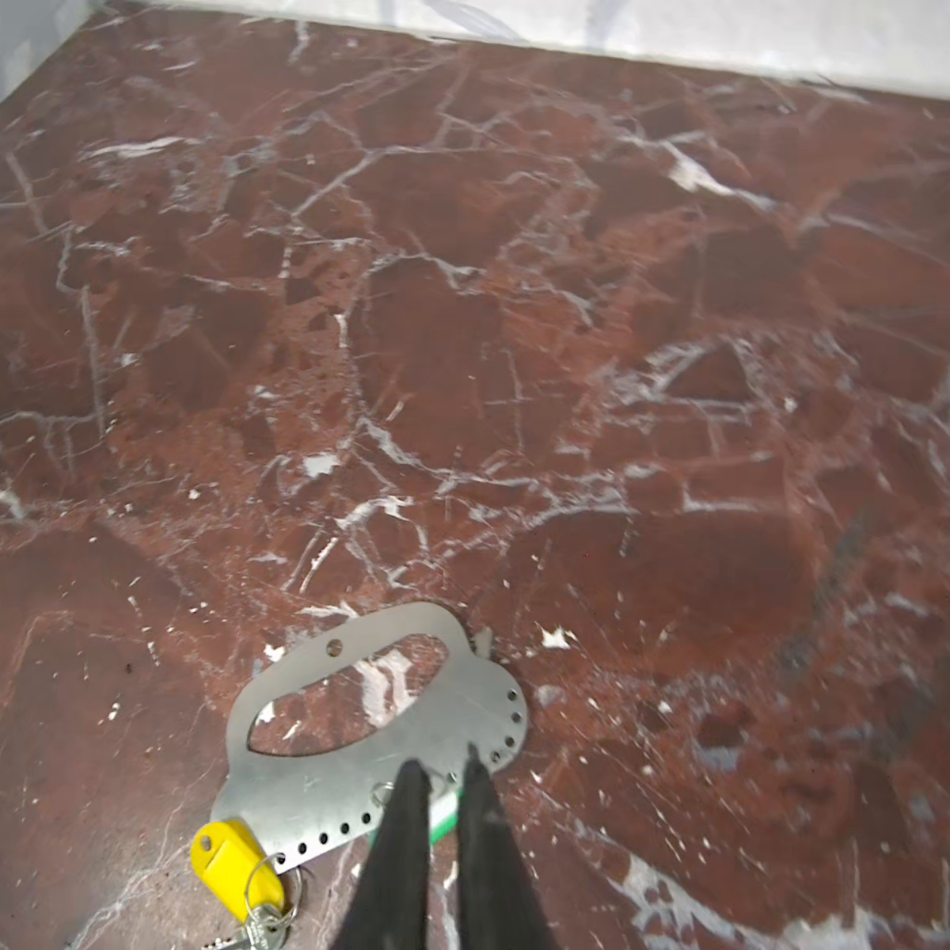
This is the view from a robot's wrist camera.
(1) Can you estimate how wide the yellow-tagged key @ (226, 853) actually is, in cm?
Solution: 2.6
